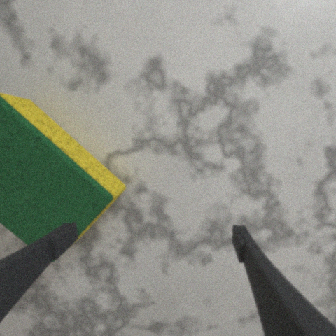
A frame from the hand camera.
Camera distance of the spot at pixel column 230, row 79? I need it in cm. Reply in plain English. Answer: Around 13.5 cm.
What is the direct line distance between the sponge located at column 31, row 169 and the spot at pixel column 281, row 222? I need it in cm. Reply in plain English. Answer: About 17.0 cm apart.
Quick check: how far is the spot at pixel column 195, row 0 from the spot at pixel column 230, row 79? I need it in cm. Reply in plain English. Answer: Estimated: 5.4 cm.
How far off is the spot at pixel column 85, row 276 from whoever took this picture? I need it in cm. Reply in plain English. Answer: That's 17.2 cm.
what is distance of the sponge located at column 31, row 169 to the camera
I need it in cm. Reply in plain English. Answer: Looks like 12.7 cm.
What's the camera's distance to the spot at pixel column 304, row 221? I need it in cm. Reply in plain English. Answer: It's roughly 14.4 cm from the lens.
What distance is the spot at pixel column 287, row 9 from the camera at? I need it in cm. Reply in plain English. Answer: I'd estimate 12.4 cm.
